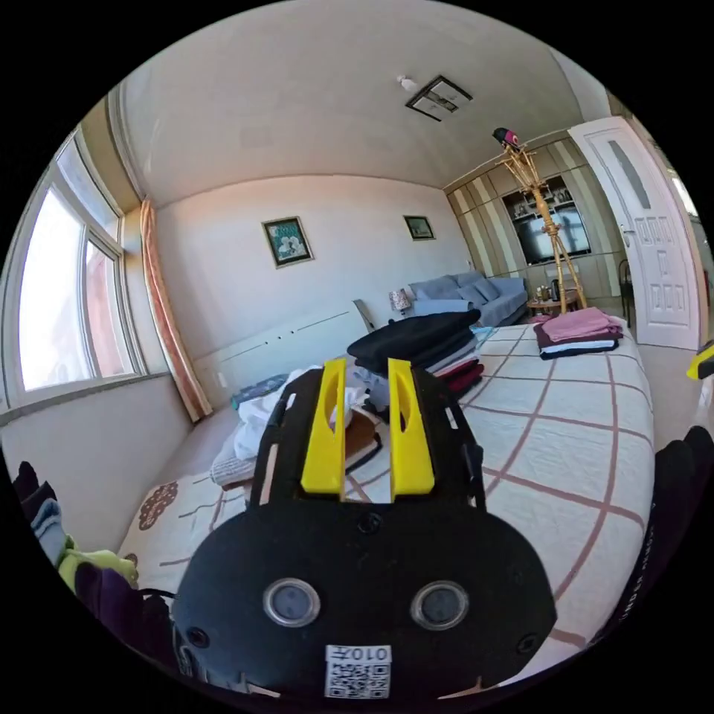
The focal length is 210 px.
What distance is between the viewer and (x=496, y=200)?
2.505 m

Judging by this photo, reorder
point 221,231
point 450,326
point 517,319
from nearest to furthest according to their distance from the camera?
point 450,326 < point 221,231 < point 517,319

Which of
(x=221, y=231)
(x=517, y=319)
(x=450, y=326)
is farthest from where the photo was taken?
(x=517, y=319)

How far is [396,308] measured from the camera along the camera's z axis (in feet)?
8.550

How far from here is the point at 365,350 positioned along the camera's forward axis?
665mm

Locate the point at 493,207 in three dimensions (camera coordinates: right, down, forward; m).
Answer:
(2.364, -2.764, 2.625)

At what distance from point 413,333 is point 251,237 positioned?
2.435 meters

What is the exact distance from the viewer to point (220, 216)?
181.0cm

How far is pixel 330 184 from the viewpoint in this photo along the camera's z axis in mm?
2298

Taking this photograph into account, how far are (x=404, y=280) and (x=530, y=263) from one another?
92.36 inches

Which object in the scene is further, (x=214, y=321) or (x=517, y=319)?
(x=517, y=319)

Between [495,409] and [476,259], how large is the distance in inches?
159.21

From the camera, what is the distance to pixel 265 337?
2.182m

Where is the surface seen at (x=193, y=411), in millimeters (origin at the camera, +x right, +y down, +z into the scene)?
(-1488, 421, 1493)

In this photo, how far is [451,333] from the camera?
573mm

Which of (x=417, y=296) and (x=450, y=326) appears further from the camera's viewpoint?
(x=417, y=296)

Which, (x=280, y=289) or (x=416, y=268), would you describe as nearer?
(x=280, y=289)

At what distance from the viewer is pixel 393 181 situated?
268.2 centimetres

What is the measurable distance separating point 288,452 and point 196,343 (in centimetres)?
254.4

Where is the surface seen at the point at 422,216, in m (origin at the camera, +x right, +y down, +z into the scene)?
(1.057, -2.474, 2.919)

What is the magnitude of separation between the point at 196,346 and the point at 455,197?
4884 millimetres

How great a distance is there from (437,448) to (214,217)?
3049mm

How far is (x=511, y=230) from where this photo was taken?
259.5 cm
